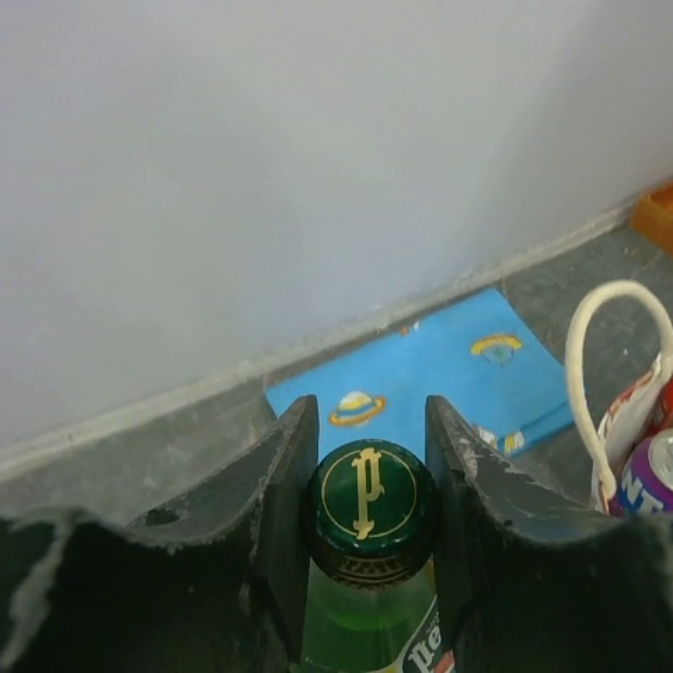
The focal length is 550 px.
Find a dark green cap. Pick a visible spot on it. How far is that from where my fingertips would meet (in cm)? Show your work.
Where the fingertips would meet: at (371, 406), depth: about 14.9 cm
Dark green cap: at (369, 504), depth: about 10.2 cm
Forward = object depth - fingertip depth = 10.2 - 14.9 = -4.7 cm
Right of the fingertips: about 0.0 cm
Down from the fingertips: about 1.2 cm
Distance = sqrt(forward^2 + right^2 + down^2) = sqrt((-4.7)^2 + 0.0^2 + 1.2^2) = 4.9 cm
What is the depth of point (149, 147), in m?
0.388
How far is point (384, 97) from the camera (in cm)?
44.4
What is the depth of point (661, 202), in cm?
70.8
